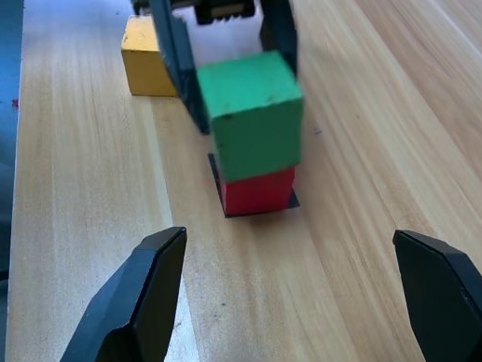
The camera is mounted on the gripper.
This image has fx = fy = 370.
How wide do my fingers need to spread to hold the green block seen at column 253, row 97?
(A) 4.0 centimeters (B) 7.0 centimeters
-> A
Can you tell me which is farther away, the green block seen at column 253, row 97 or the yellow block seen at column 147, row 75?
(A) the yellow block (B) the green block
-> A
